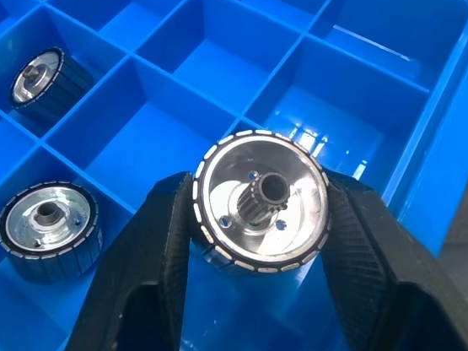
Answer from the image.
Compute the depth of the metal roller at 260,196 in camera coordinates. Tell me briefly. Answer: Estimated at 0.083 metres.
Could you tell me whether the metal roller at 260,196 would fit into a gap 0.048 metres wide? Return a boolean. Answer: True
